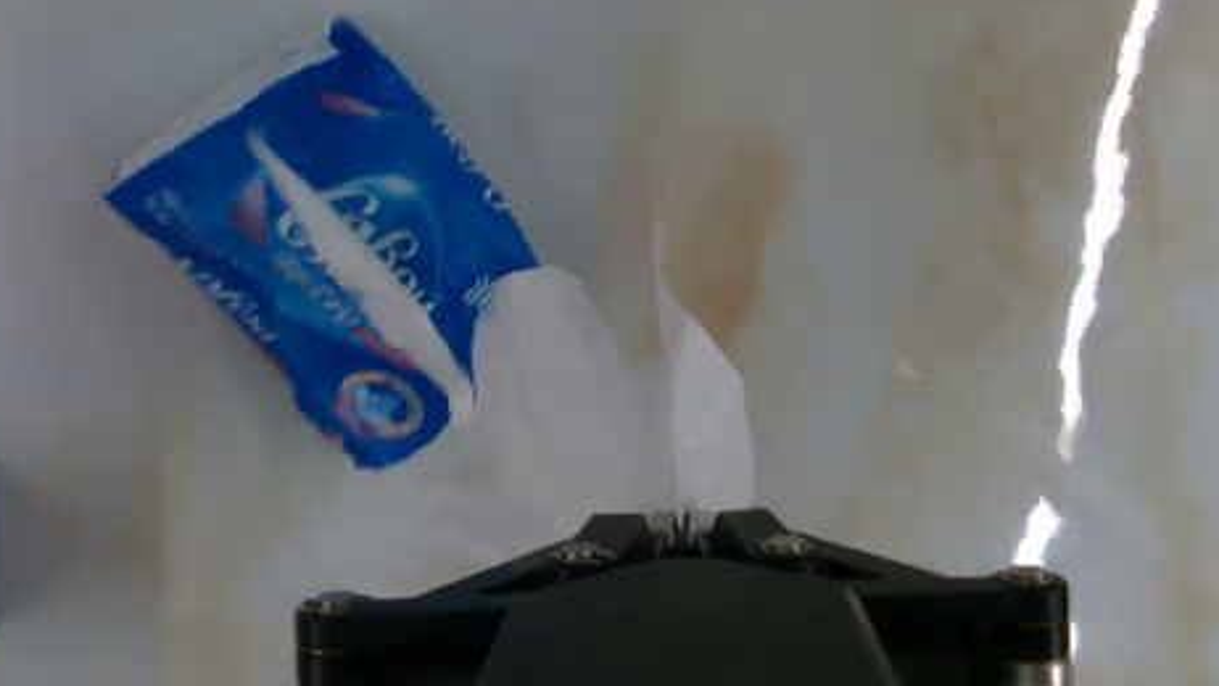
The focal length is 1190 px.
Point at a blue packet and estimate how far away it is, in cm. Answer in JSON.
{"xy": [325, 104], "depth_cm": 39.7}
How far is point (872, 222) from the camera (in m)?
0.498
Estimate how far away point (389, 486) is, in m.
0.481
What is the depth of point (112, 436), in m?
0.450
